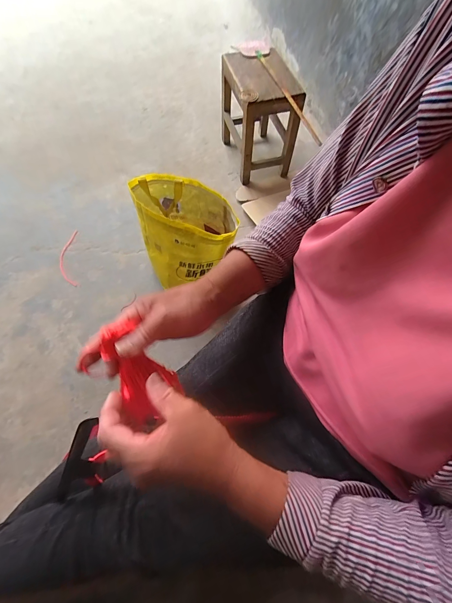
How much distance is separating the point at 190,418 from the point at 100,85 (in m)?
1.559

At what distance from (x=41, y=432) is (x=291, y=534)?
717mm

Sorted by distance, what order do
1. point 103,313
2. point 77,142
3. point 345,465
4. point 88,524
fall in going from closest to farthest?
point 345,465, point 88,524, point 103,313, point 77,142

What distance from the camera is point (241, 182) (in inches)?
42.36

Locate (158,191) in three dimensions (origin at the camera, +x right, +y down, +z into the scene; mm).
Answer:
(-186, -305, 789)

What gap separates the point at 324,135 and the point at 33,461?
140.2cm

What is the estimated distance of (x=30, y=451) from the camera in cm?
69.1

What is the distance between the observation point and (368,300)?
0.273 metres

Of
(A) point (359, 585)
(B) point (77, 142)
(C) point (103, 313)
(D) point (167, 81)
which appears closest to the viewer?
(A) point (359, 585)

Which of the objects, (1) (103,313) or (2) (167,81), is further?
(2) (167,81)

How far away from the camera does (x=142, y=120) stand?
1.190 meters

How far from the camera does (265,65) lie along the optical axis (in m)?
0.857

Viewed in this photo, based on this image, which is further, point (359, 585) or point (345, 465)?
point (345, 465)

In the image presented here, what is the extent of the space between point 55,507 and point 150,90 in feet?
4.868

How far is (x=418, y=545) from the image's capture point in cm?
23.1

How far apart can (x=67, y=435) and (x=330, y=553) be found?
68.2 centimetres

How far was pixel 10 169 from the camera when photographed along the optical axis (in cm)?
107.4

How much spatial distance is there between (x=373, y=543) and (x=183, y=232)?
0.621 metres

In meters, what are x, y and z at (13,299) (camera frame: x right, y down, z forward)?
(-0.643, -0.005, 0.859)

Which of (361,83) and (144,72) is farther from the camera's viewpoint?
(144,72)

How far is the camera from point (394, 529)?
0.785ft

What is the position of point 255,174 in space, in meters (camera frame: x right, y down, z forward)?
(0.111, -0.479, 1.069)

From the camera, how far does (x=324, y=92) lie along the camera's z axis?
1119 millimetres
